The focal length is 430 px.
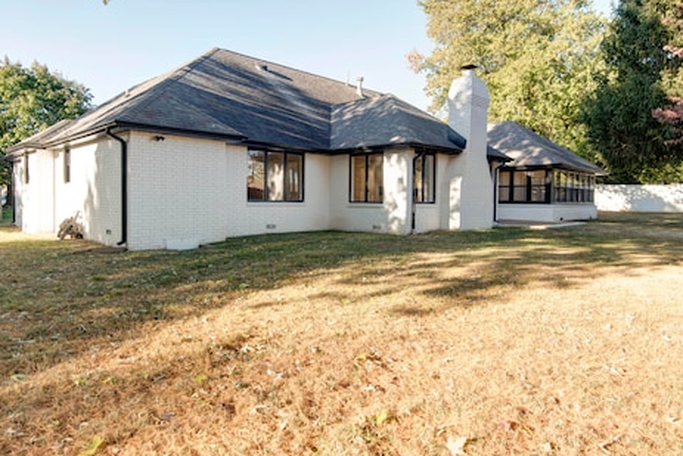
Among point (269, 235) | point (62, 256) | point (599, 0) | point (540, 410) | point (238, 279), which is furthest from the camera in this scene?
point (599, 0)

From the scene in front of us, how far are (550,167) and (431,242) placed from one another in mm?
12839

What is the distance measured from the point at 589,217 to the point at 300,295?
80.2 ft

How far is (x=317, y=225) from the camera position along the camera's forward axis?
15.2 m

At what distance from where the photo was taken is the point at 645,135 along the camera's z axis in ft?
59.9

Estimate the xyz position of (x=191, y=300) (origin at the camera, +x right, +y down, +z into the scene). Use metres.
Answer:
(-2.02, 0.96, 5.79)

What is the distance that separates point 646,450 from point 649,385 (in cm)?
105

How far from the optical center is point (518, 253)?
10.3 metres

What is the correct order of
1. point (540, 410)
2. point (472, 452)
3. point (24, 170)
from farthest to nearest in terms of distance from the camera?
point (24, 170) → point (540, 410) → point (472, 452)

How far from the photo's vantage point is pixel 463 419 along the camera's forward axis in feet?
9.54

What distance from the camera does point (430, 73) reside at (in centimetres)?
3723

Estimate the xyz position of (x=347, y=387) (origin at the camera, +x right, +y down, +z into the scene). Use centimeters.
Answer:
(4, 122, 339)

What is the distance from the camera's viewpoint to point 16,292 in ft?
20.1

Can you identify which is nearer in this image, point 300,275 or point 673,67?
point 300,275

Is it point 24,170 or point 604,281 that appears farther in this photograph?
point 24,170

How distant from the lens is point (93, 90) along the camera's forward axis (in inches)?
1419

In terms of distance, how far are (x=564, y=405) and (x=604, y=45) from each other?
21114 millimetres

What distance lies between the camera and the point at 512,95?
29641 millimetres

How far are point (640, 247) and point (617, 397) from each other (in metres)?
10.5

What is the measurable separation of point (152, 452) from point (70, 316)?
3.29 metres

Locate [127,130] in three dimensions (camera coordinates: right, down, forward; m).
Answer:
(-5.02, -2.28, 9.92)

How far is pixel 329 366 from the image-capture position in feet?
12.3

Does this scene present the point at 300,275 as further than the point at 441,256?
No
